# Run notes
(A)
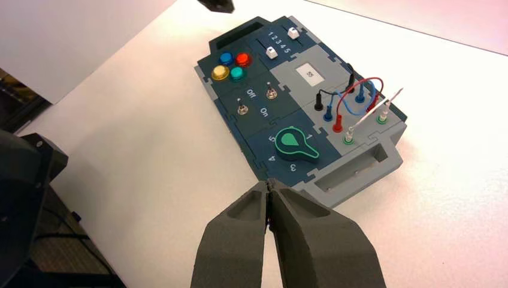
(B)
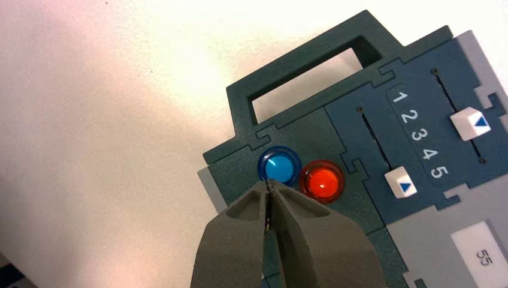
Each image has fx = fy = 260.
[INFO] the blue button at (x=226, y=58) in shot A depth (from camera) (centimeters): 47.0
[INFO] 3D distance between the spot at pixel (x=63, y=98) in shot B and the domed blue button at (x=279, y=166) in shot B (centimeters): 29.1
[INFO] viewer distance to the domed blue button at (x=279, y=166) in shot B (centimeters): 18.6
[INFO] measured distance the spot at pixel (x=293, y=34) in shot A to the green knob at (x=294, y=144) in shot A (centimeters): 23.3
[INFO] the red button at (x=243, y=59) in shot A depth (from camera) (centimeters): 45.8
